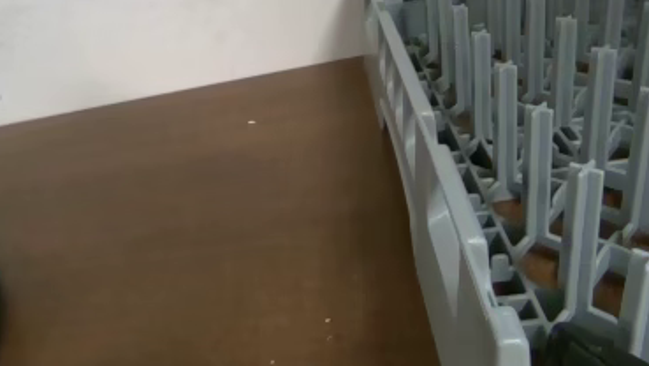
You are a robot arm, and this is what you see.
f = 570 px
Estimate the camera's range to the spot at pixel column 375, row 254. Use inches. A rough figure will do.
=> The camera is 14 inches from the spot at pixel column 375, row 254.
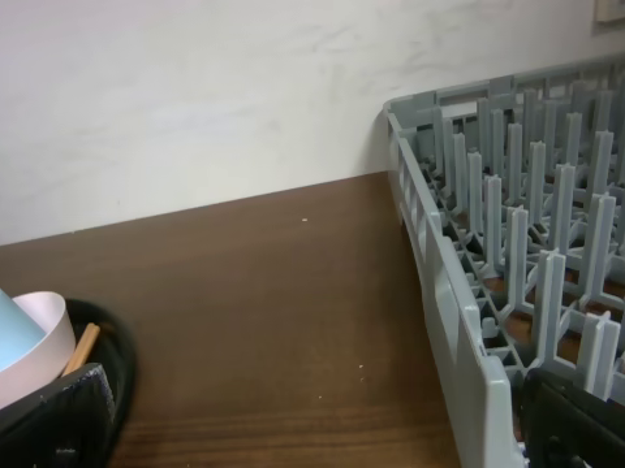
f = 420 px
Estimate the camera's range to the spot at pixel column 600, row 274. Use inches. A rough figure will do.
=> The camera is 12 inches from the spot at pixel column 600, row 274.
